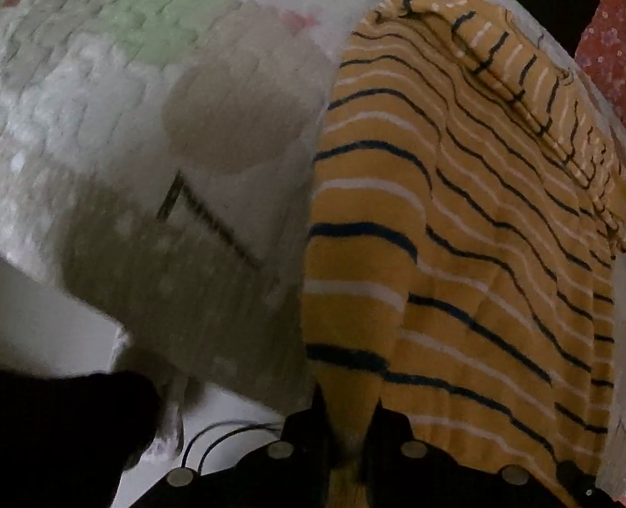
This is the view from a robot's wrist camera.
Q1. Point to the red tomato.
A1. No red tomato in this image.

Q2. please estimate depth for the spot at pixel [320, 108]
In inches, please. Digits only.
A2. 7.4

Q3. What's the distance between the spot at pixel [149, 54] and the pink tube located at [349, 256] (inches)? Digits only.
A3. Not found.

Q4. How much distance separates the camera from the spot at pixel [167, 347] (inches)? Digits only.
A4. 5.6

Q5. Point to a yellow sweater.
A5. [482, 240]

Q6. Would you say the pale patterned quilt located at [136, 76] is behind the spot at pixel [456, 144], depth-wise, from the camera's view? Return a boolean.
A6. False

